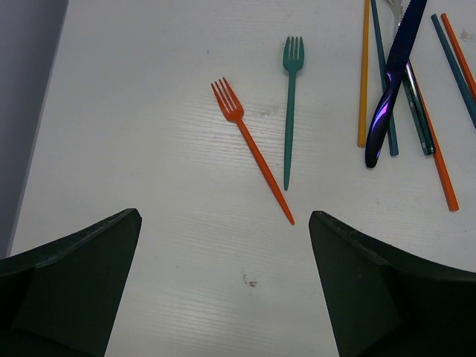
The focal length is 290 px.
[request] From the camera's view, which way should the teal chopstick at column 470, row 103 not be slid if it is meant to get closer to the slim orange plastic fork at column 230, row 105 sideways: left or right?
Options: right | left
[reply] right
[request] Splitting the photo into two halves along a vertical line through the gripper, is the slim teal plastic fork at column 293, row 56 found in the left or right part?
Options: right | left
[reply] right
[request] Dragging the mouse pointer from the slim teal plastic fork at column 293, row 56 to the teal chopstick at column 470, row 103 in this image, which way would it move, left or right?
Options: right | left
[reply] right
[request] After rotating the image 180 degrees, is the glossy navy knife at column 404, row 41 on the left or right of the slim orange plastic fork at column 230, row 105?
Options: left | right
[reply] left
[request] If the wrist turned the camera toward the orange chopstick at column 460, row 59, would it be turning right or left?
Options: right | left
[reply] right
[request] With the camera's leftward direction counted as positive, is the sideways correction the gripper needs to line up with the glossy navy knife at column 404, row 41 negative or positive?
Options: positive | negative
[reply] negative
